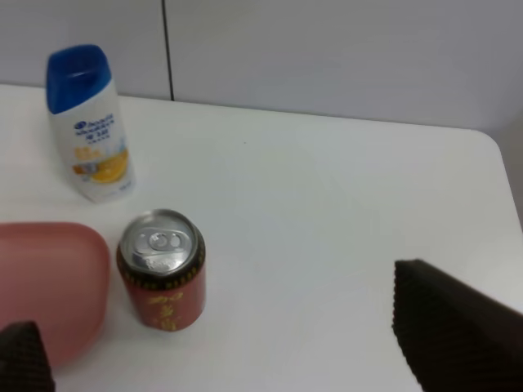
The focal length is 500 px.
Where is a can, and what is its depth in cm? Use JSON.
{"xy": [161, 270], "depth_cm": 33.3}
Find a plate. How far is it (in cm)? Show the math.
Position in the image: (49, 278)
Edge pixels: (55, 223), (55, 368)
Size in pixels = 368 - 223 = 145 px
True size ≈ 13.2 cm
Depth = focal length · true size / size in pixels = 500 · 13.2 / 145 = 45.5 cm
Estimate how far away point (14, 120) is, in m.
0.537
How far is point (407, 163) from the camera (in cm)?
56.3
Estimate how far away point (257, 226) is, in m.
0.502
